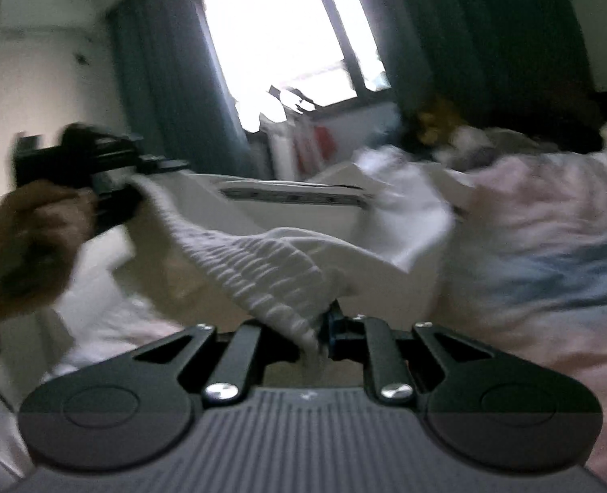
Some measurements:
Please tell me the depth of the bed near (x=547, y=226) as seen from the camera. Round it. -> 36 centimetres
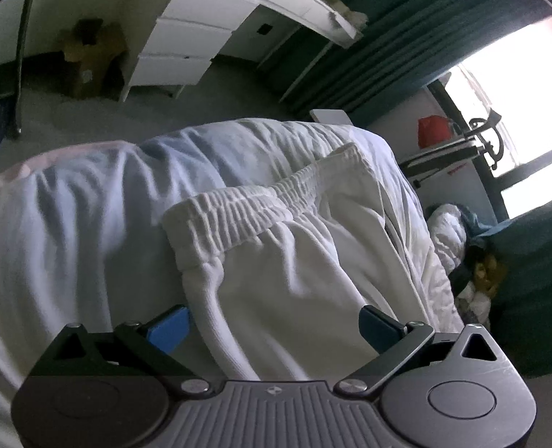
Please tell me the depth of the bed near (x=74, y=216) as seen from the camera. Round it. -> 15 centimetres
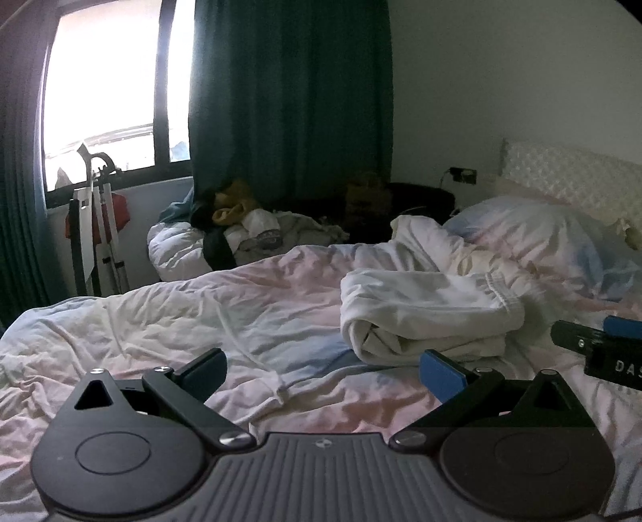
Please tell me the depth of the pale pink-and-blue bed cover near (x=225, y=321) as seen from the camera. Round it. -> 61 centimetres
